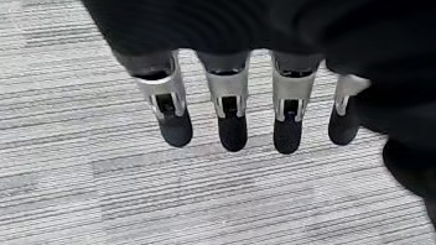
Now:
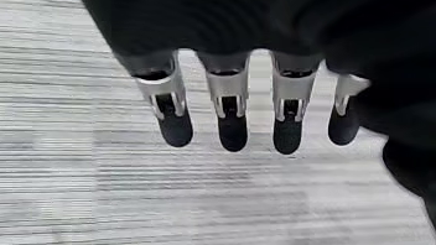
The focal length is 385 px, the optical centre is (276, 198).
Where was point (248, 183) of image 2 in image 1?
[252, 188]
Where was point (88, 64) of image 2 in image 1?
[77, 98]
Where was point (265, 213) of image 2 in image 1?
[274, 215]
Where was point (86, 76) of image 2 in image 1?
[75, 110]
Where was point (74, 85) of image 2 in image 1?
[65, 122]
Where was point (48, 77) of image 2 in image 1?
[39, 118]
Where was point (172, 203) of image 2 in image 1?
[180, 221]
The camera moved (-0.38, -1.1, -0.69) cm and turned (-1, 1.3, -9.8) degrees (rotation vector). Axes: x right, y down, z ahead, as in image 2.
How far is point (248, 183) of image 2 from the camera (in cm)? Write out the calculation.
Match in image 1: (252, 188)
Lens distortion: small
With the camera's turn undone = (252, 188) rotated by (1, -1.3, 9.8) degrees = (246, 177)
Disparity in y = 177 - 183 = -6 px, too small to triangulate
Depth ~ 66.1 cm
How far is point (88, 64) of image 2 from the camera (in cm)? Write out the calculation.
Match in image 1: (77, 98)
Lens distortion: small
With the camera's turn undone = (77, 98) rotated by (1, -1.3, 9.8) degrees = (86, 56)
Disparity in y = 56 - 64 = -8 px, too small to triangulate
Depth ~ 63.6 cm
